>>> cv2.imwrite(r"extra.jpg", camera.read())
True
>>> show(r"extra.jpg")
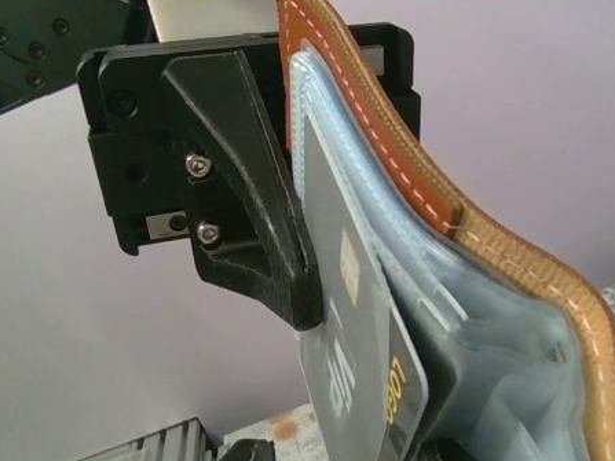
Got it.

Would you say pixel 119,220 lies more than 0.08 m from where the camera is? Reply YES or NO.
YES.
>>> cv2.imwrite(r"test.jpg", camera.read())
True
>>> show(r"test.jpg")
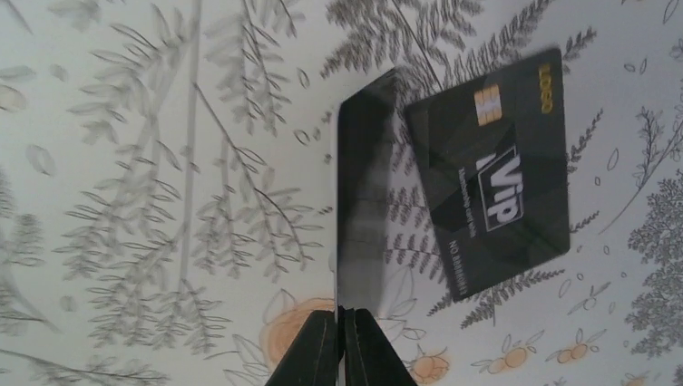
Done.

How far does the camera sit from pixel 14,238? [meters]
0.11 m.
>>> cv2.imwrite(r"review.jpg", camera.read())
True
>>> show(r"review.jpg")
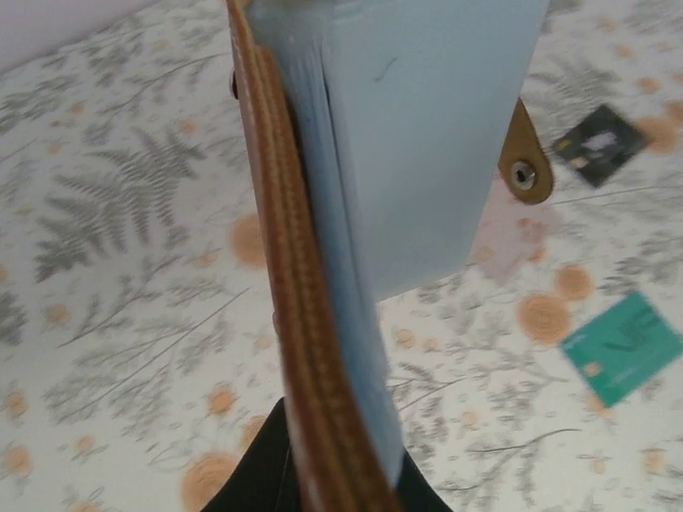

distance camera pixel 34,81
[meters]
0.39 m.
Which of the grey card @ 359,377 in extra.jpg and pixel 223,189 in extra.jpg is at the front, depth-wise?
The grey card @ 359,377 in extra.jpg.
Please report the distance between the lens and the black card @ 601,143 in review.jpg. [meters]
0.42 m.
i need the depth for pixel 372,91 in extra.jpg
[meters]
0.09 m.
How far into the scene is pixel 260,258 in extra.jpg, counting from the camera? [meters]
0.15 m.
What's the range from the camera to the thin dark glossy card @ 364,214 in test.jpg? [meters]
0.13 m.
